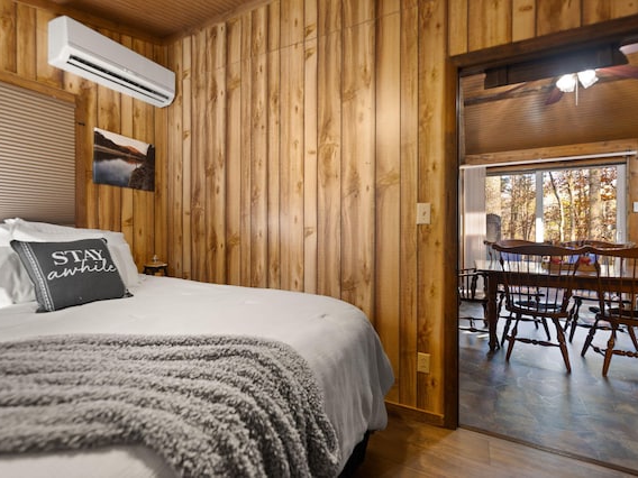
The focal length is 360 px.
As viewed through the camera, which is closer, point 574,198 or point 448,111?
point 448,111

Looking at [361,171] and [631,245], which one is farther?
[631,245]

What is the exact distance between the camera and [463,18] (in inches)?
76.8

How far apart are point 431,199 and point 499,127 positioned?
4452mm

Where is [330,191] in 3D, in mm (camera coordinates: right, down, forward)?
(75, -316, 2355)

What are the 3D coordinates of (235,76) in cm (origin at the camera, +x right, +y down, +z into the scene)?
(-65, -125, 272)

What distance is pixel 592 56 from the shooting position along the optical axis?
6.02 feet

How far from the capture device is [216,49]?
2.80m

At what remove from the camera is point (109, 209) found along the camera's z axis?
2.68 meters

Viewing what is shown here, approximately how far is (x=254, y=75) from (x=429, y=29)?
1262 mm

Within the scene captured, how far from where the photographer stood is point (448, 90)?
6.53 ft

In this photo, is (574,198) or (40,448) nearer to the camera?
(40,448)

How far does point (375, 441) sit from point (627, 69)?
403 cm

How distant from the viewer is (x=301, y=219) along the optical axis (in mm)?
2460

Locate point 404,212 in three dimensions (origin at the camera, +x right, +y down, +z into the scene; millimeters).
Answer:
(506, -156, 2119)

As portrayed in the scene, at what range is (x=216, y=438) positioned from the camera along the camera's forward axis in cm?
66

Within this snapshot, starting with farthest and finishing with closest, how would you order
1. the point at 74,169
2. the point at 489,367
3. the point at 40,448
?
the point at 489,367 → the point at 74,169 → the point at 40,448

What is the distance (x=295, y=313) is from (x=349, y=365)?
11.6 inches

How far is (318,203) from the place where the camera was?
2400 millimetres

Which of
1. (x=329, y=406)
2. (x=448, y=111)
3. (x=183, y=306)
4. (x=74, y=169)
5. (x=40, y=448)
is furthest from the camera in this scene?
(x=74, y=169)

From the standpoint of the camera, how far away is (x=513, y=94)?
4667mm

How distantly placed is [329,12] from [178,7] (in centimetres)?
119

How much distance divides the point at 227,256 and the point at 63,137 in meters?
1.38
